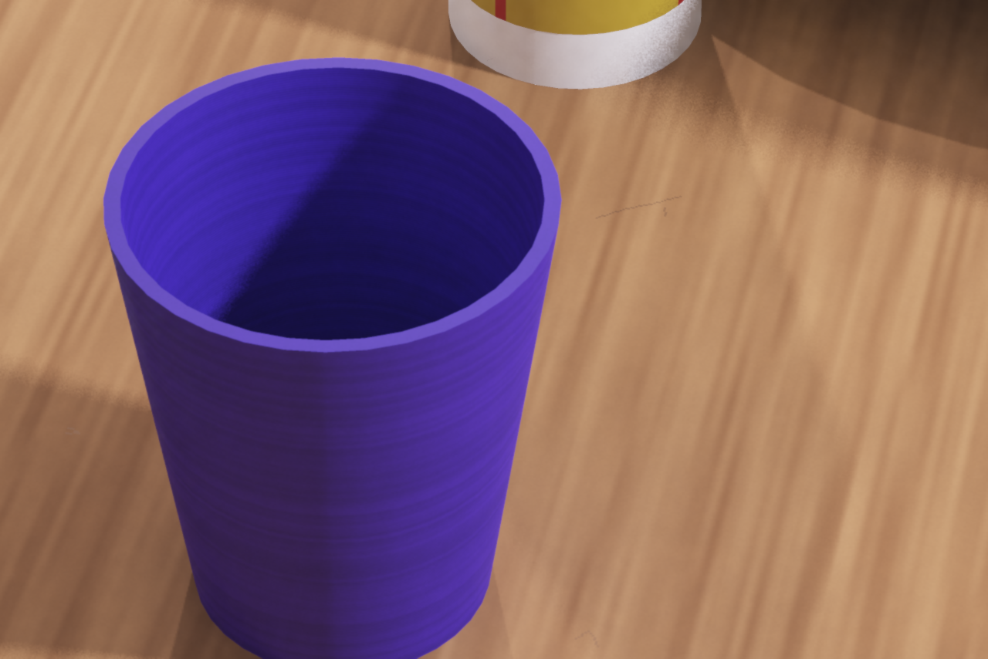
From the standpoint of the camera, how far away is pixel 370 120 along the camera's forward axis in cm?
78.9

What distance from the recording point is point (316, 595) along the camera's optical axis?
2.549ft

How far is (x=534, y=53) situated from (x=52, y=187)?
109mm

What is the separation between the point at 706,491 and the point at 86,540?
0.399 feet

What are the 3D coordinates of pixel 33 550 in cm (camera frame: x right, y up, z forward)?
(-8.9, -4.3, 81.9)

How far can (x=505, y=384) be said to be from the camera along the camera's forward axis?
756 millimetres

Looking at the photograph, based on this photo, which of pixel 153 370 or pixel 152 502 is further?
pixel 152 502

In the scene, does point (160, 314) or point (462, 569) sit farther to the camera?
point (462, 569)

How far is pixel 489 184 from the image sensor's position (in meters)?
0.781

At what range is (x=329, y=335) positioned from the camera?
0.816 m

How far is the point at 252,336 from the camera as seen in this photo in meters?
0.727

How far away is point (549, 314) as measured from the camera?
0.871 metres

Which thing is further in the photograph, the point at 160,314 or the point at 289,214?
the point at 289,214

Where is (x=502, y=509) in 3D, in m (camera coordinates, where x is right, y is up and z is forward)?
(0.002, -0.034, 0.796)

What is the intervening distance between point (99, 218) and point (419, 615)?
5.80 inches

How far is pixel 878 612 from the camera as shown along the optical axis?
80.7 centimetres

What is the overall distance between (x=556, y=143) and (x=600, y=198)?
2.0 centimetres
